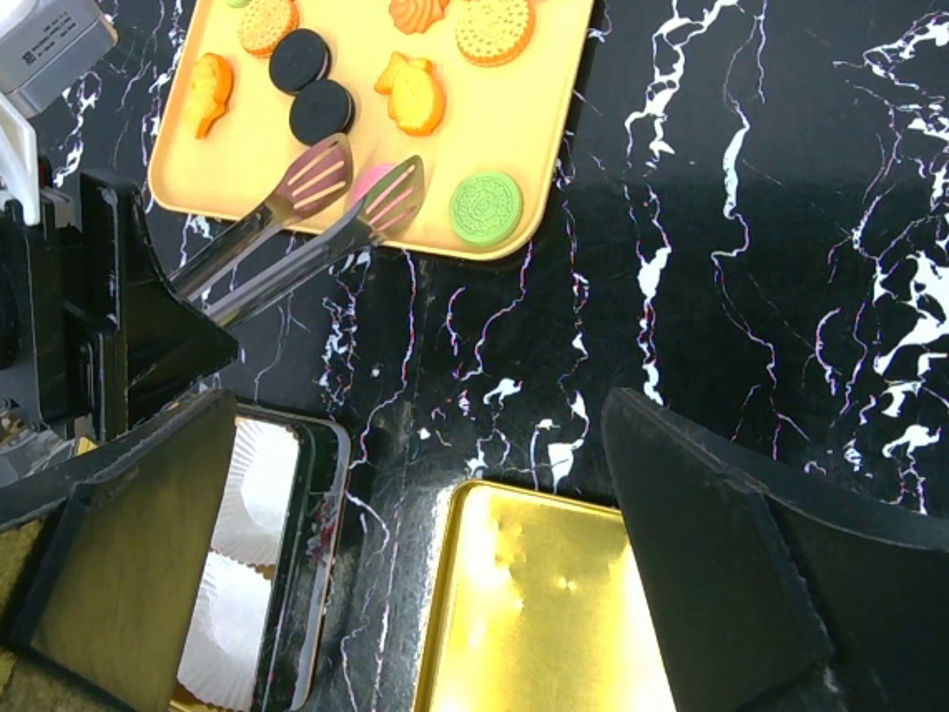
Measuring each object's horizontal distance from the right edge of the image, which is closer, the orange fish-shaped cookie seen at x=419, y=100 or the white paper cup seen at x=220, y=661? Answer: the orange fish-shaped cookie
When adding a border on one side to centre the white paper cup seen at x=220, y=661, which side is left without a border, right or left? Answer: right
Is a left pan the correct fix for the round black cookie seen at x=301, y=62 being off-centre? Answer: yes
